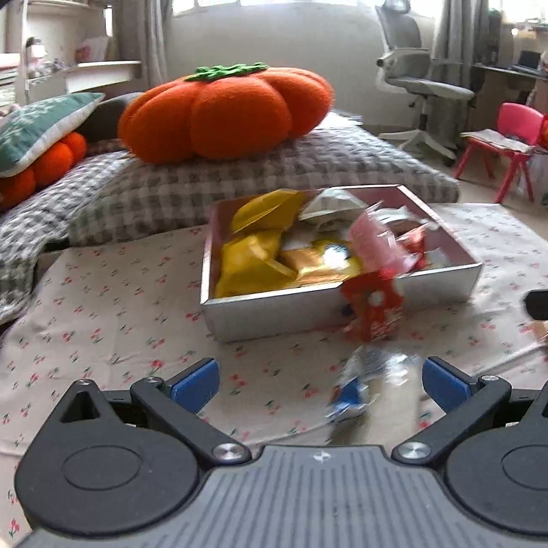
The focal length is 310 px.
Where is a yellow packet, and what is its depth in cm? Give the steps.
Location: (275, 210)
Edges: (236, 211), (299, 209)
Span in the image = √((299 − 236)² + (211 − 209)²) = 63 px
Physical span ≈ 6.2 cm
Depth = focal length × physical span ÷ span in the image = 310 × 6.2 ÷ 63 = 30.5 cm
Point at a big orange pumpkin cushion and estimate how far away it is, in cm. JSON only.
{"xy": [218, 113], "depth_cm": 34.8}
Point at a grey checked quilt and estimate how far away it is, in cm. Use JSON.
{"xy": [116, 197], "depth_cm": 36.9}
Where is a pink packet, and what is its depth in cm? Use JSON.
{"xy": [373, 242], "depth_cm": 28.7}
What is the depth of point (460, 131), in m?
1.895
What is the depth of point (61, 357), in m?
0.229
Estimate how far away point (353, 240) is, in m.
0.313
